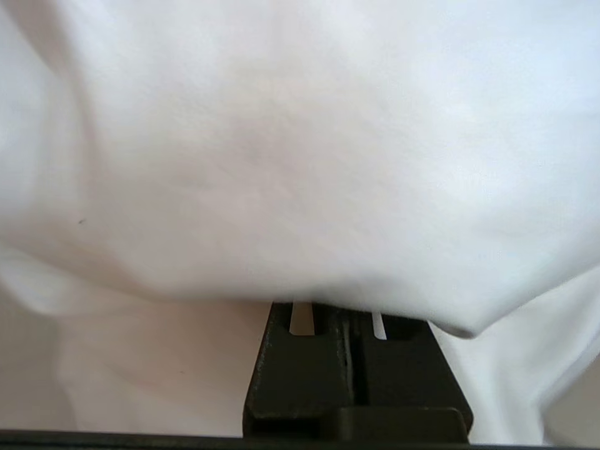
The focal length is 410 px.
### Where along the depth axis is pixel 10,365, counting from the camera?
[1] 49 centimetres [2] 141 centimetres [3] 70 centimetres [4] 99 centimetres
[3] 70 centimetres

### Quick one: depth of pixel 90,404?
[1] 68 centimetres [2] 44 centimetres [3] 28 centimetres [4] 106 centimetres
[1] 68 centimetres

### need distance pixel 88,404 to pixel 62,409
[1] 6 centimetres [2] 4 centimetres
[2] 4 centimetres

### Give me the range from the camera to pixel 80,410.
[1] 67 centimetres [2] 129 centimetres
[1] 67 centimetres

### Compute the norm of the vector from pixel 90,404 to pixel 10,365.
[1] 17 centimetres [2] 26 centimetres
[1] 17 centimetres

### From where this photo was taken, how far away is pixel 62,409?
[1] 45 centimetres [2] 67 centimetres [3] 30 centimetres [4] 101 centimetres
[2] 67 centimetres

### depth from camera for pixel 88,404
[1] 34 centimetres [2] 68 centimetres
[2] 68 centimetres

